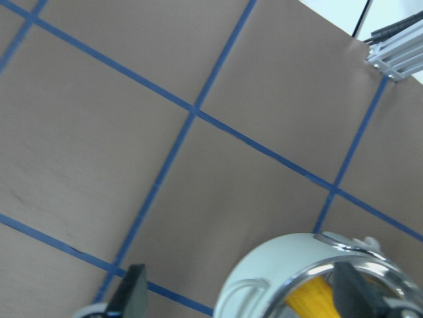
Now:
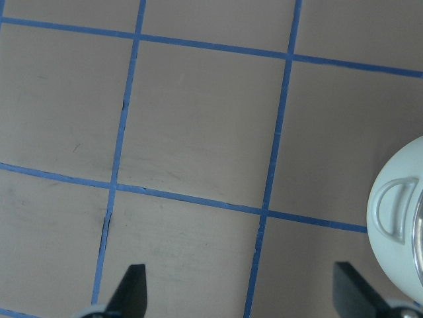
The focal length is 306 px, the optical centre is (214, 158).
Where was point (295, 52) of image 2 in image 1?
[201, 108]
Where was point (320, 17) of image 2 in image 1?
[237, 84]
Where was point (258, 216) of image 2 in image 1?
[105, 272]
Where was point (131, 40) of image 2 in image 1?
[23, 18]
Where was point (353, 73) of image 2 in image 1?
[250, 150]
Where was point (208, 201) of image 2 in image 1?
[49, 240]
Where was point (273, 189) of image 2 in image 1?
[132, 245]
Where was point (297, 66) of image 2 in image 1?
[199, 123]
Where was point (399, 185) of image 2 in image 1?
[250, 287]
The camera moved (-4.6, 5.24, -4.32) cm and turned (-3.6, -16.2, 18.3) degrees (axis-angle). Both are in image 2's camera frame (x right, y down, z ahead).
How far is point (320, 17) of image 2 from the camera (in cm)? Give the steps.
In image 1: (237, 84)
Lens distortion: small
With the camera's turn undone = (237, 84) rotated by (3.6, 16.2, -18.3) degrees = (298, 41)
Parallax in y = 41 - 17 = 24 px
Pixels from centre = 41 - 158 = -117 px
Depth = (focal length * move down - pixels from centre * move ahead) / parallax = (306 * 5.24 - (-117) * (-4.32)) / 24 = (1603.44 - 505.44) / 24 = 1098 / 24 = 45.8 cm
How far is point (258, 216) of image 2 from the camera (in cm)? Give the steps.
In image 1: (105, 272)
Lens distortion: small
With the camera's turn undone = (105, 272) rotated by (3.6, 16.2, -18.3) degrees = (231, 260)
Parallax in y = 260 - 216 = 44 px
Pixels from centre = 260 - 158 = 102 px
Depth = (focal length * move down - pixels from centre * move ahead) / parallax = (306 * 5.24 - 102 * (-4.32)) / 44 = (1603.44 - (-440.64)) / 44 = 2044.08 / 44 = 46.5 cm
